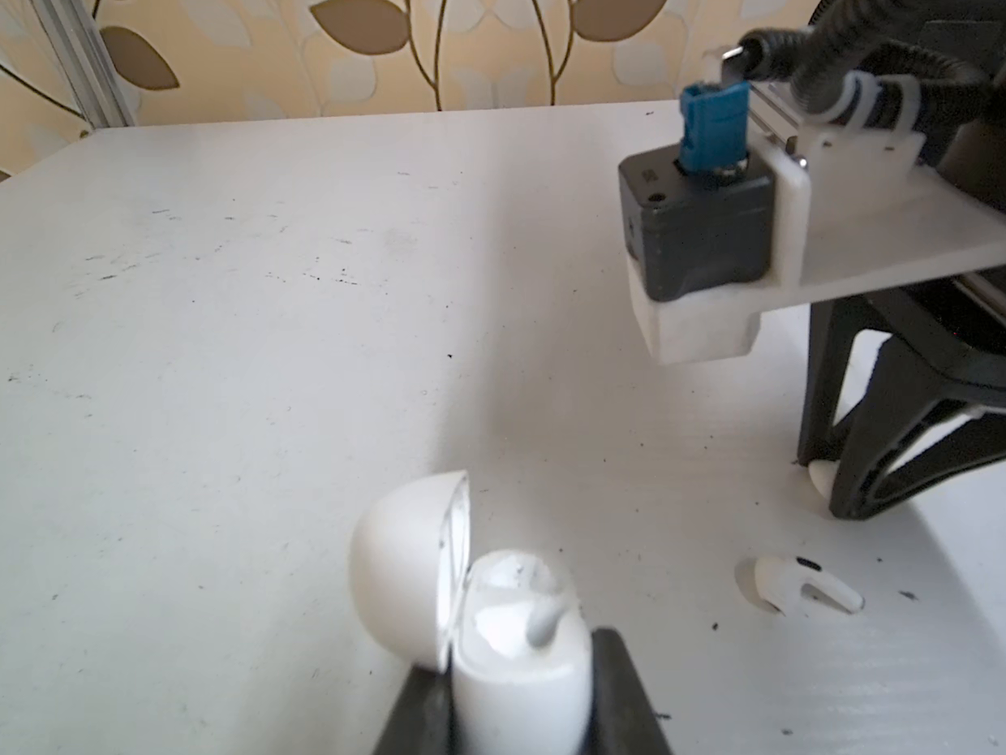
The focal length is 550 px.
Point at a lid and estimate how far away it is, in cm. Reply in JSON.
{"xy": [409, 555], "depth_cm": 8.1}
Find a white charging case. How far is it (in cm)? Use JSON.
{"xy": [485, 623], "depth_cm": 7.8}
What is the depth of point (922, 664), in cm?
16.3
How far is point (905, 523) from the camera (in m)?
0.199
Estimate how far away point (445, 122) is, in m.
0.574
